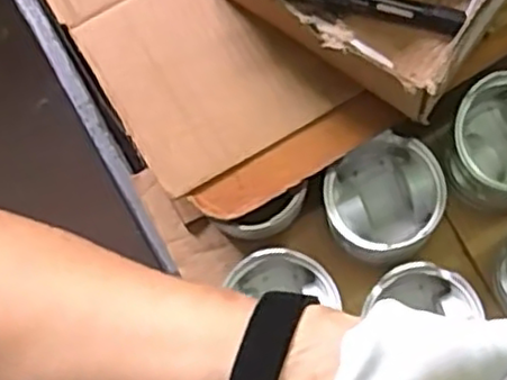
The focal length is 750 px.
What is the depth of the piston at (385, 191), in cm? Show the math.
Edges: (386, 131), (386, 267)
True size ≈ 10.8 cm
Size in the image = 267 - 131 = 136 px
Depth = focal length × true size / size in the image = 750 × 10.8 / 136 = 59.6 cm
